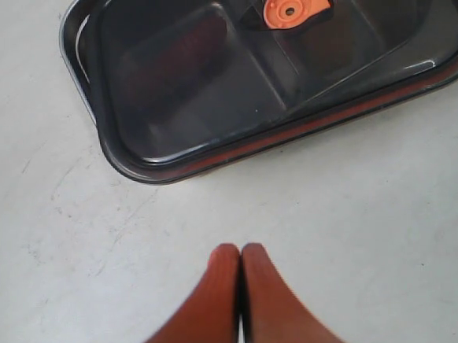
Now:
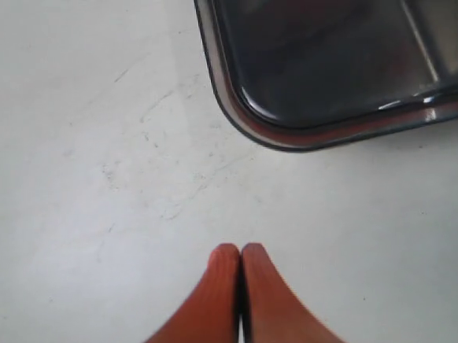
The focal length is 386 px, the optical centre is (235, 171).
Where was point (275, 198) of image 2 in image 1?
[180, 228]
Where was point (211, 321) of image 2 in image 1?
on the gripper
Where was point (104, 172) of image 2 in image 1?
[29, 253]
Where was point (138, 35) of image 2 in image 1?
[33, 129]
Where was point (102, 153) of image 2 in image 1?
[24, 237]
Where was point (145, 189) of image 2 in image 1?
[69, 255]
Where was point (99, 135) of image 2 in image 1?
[18, 222]
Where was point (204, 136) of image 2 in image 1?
[109, 195]
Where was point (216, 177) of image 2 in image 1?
[127, 226]
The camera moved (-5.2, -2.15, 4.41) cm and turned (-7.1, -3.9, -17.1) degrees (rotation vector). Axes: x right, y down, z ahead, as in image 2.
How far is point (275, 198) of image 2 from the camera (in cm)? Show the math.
Match in image 1: (180, 228)
Lens distortion: small
Corrected for the turn = (180, 228) rotated by (7.1, 3.9, 17.1) degrees = (200, 166)
Parallax in x = 200 - 275 = -75 px
Pixels from centre = 200 - 235 = -35 px
Depth = (focal length * move right - pixels from centre * move ahead) / parallax = (386 * (-5.2) - (-35) * 4.41) / (-75) = (-2007.2 - (-154.35)) / (-75) = -1852.85 / (-75) = 24.7 cm
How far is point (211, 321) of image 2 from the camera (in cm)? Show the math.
Match in image 1: it moves with the camera, so can't triangulate
Depth ~ 7.5 cm
